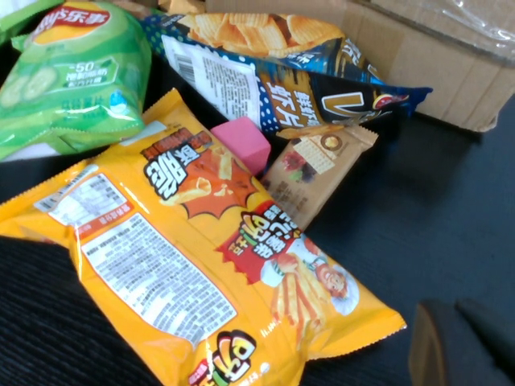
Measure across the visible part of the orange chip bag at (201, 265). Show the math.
Actual size: about 13.3 cm
Opposite edges: (126, 341), (271, 197)
Apparent size = sqrt((271 - 126)^2 + (341 - 197)^2) = 204 px
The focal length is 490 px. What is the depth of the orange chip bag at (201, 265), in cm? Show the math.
Depth = focal length * actual size / apparent size = 490 * 13.3 / 204 = 31.9 cm
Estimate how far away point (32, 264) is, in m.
0.367
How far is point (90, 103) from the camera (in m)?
0.340
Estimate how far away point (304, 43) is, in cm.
37.3
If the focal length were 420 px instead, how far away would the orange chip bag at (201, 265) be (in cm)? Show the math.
Depth = focal length * actual size / apparent size = 420 * 13.3 / 204 = 27.4 cm
